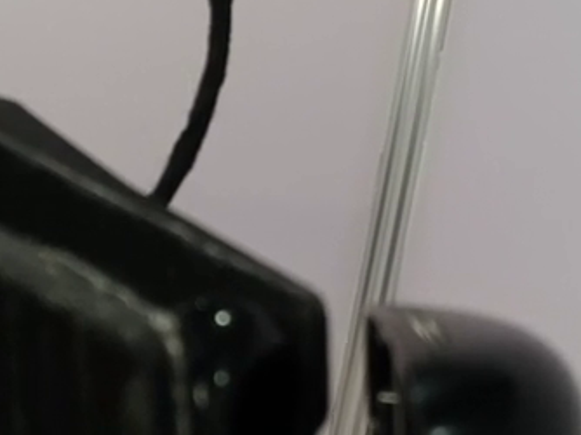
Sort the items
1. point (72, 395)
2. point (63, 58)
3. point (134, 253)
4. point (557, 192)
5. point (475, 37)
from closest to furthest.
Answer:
point (72, 395) → point (134, 253) → point (63, 58) → point (557, 192) → point (475, 37)

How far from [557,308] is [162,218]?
743 mm

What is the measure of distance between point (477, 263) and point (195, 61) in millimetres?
340

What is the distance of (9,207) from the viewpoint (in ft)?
0.341

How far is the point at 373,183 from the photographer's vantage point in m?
0.972

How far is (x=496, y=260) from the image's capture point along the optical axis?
2.806ft

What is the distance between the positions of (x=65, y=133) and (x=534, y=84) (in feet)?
1.452

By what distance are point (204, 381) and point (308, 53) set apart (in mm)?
844

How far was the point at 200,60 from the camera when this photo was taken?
32.48 inches

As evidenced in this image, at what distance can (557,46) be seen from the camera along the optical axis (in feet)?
2.668

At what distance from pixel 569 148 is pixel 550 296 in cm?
13.6

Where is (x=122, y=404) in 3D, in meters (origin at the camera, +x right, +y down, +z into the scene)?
(-0.012, 0.014, 0.064)

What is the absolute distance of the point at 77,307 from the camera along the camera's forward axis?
0.218 ft

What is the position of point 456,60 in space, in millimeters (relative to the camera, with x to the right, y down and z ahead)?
(177, -167, 927)

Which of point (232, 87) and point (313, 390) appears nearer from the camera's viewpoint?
point (313, 390)

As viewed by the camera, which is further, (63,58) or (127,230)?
(63,58)

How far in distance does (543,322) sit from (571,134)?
17.4 centimetres

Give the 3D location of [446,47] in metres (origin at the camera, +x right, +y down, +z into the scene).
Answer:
(0.168, -0.183, 0.943)

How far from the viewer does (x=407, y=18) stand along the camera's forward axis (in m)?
0.957

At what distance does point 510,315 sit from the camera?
0.833 meters

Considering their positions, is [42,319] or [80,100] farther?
[80,100]

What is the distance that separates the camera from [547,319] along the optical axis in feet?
2.614

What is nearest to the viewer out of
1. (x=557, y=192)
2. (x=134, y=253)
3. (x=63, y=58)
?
(x=134, y=253)
